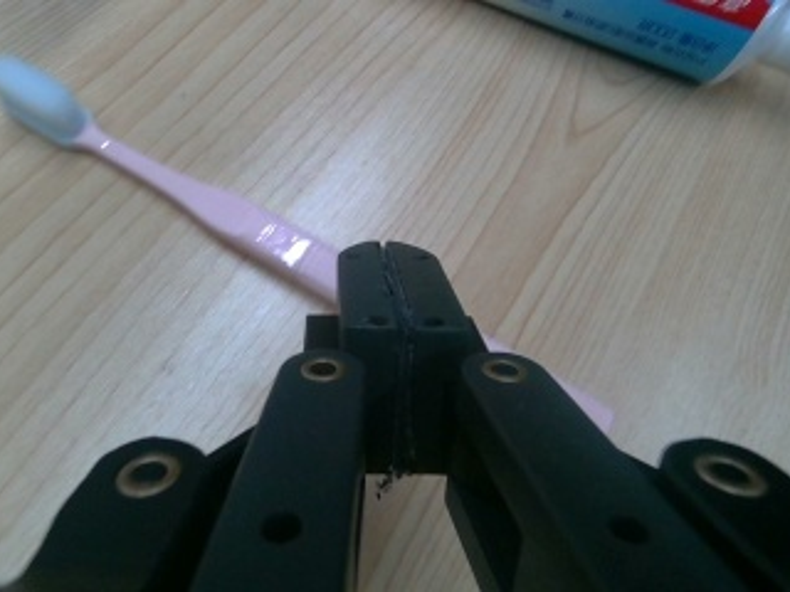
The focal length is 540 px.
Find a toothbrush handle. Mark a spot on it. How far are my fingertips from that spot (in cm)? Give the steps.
Where the fingertips would meet: at (396, 305), depth: about 11.2 cm
Toothbrush handle: at (257, 233), depth: about 14.7 cm
Ahead = object depth - fingertip depth = 14.7 - 11.2 = 3.5 cm
Right of the fingertips: about -3.5 cm
Down from the fingertips: about -1.9 cm
Distance = sqrt(ahead^2 + right^2 + down^2) = sqrt(3.5^2 + (-3.5)^2 + (-1.9)^2) = 5.3 cm
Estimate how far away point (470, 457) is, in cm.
7.7
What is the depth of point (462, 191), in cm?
15.9
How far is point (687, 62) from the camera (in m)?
0.17
